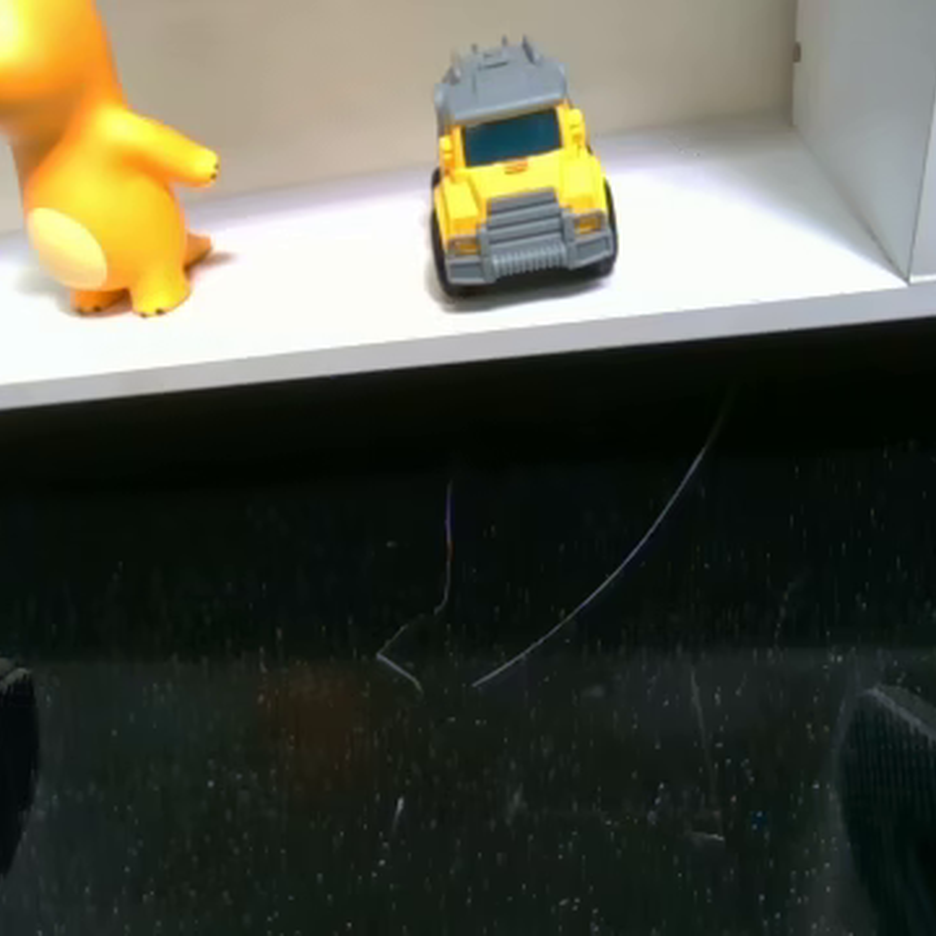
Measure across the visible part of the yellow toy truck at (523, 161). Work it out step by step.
Real size ≈ 5.3 cm
Edges: (435, 174), (592, 152)
Apparent size = sqrt((592 - 435)^2 + (174 - 152)^2) = 159 px
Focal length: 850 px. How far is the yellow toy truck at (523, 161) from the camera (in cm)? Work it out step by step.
Distance from the camera = focal length * real size / apparent size = 850 * 5.3 / 159 = 28.3 cm
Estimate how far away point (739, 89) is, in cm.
41.0
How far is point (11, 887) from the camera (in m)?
0.26
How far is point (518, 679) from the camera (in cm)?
28.0
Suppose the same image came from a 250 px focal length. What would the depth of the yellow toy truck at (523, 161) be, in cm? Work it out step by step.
Distance from the camera = focal length * real size / apparent size = 250 * 5.3 / 159 = 8.3 cm
